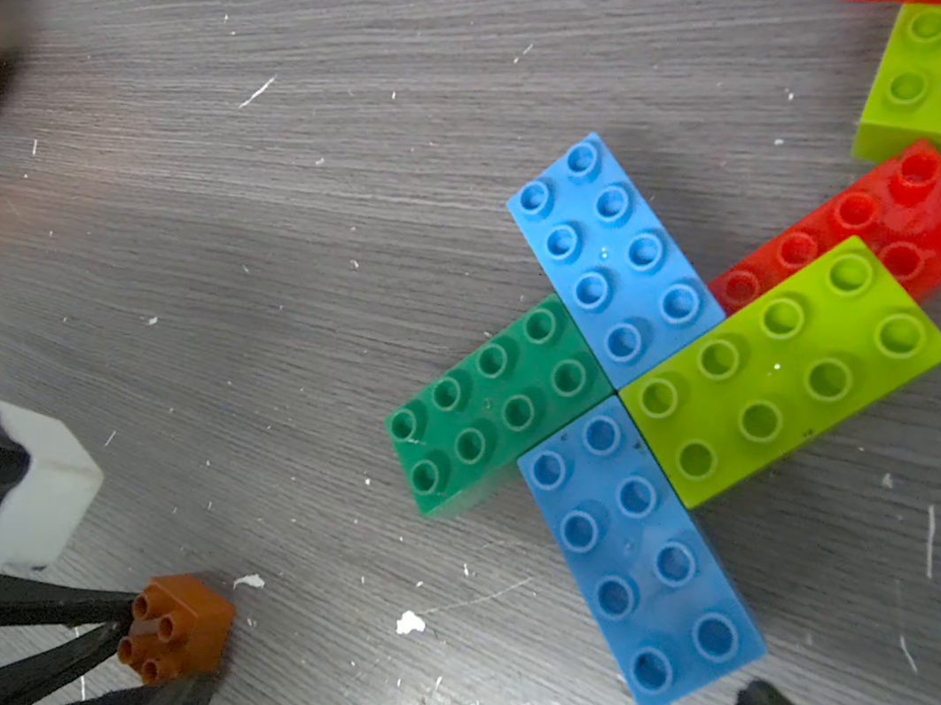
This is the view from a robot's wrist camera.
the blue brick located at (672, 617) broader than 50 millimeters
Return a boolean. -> false
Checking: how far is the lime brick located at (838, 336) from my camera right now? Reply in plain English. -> Estimated at 134 millimeters.
